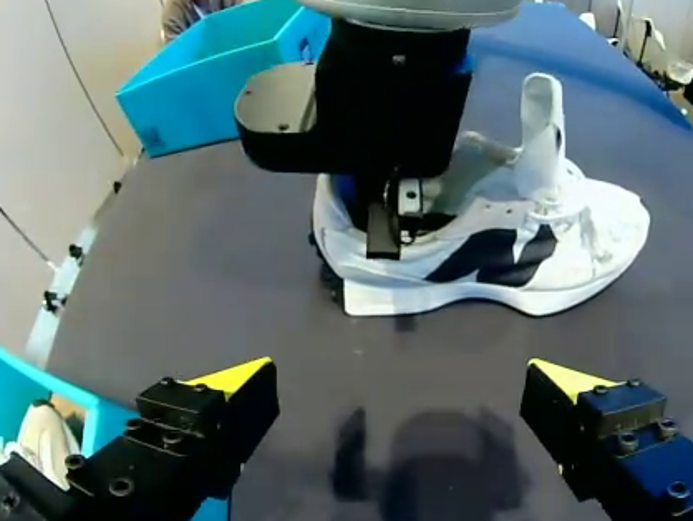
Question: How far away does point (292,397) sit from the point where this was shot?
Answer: about 10.4 in

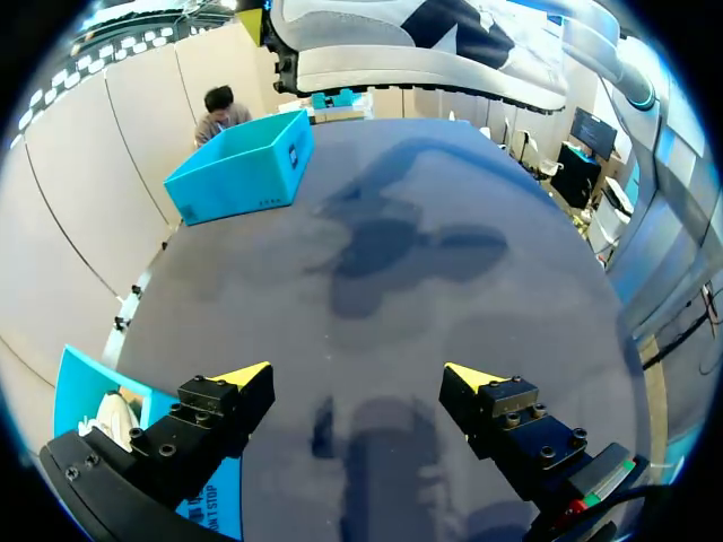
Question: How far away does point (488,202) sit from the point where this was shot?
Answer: about 17.0 in

